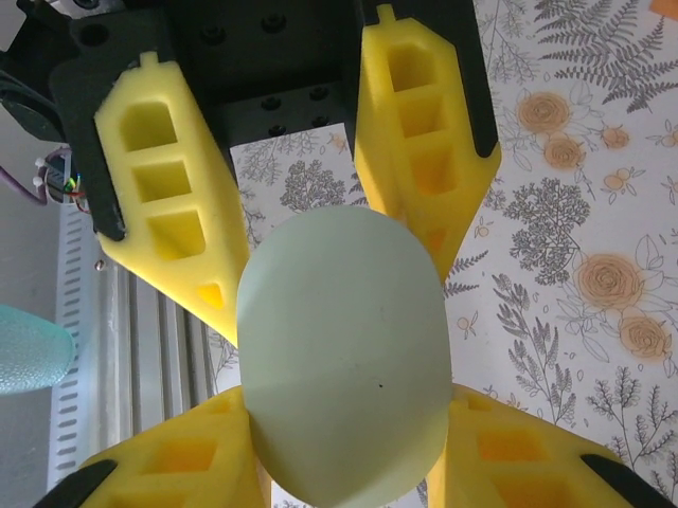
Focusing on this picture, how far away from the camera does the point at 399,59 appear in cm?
9.1

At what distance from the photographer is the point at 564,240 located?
30.4 cm

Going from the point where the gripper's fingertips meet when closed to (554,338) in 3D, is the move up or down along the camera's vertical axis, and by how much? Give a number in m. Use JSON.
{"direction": "down", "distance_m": 0.023}

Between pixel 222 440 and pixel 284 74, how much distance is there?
0.100 metres

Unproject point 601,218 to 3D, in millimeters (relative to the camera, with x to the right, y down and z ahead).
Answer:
(191, -26, 303)

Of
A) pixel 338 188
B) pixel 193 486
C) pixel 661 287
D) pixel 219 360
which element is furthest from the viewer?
pixel 338 188

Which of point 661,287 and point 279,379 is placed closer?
point 279,379

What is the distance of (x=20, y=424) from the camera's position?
0.364 m

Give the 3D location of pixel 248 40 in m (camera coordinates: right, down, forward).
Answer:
(-0.025, -0.056, 0.109)

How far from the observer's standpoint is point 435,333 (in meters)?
0.077

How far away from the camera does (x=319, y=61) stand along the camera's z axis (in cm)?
12.1

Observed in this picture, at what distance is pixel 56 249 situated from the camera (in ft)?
1.378

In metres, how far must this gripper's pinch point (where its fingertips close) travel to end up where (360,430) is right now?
0.019

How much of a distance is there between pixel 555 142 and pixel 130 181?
33.5 cm

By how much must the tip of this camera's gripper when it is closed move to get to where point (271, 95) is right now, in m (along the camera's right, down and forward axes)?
(-0.023, -0.084, 0.033)

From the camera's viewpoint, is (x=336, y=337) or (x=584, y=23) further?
(x=584, y=23)

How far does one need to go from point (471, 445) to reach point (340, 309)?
0.031 m

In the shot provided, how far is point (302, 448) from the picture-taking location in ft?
0.217

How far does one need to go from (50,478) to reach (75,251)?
0.205 m

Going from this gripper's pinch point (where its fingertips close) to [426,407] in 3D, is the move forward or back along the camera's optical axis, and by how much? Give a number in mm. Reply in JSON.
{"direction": "back", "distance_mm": 17}

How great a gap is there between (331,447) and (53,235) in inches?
18.33

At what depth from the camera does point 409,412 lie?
7.5 centimetres

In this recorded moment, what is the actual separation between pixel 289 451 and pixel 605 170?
0.338 m

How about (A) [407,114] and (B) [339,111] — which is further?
(B) [339,111]

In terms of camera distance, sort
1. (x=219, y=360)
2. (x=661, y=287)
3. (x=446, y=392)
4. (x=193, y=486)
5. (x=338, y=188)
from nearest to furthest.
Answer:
1. (x=193, y=486)
2. (x=446, y=392)
3. (x=661, y=287)
4. (x=219, y=360)
5. (x=338, y=188)

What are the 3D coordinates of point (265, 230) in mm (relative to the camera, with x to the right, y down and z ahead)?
(-68, -21, 367)

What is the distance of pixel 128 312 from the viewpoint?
0.373 metres
